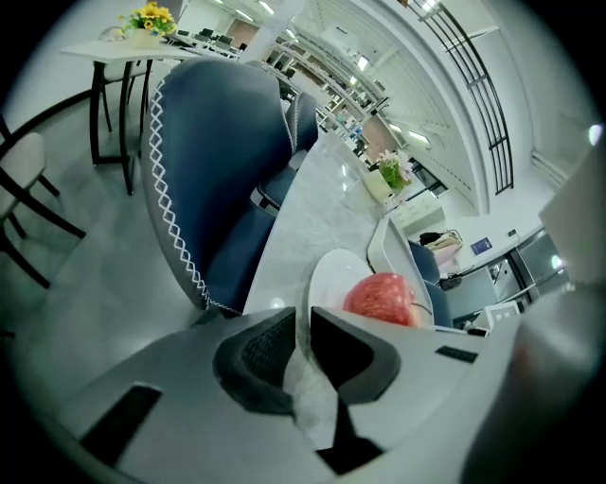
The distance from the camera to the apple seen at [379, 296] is 11 centimetres.
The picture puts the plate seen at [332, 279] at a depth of 14 centimetres.
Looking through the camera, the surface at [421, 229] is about 336 centimetres away.
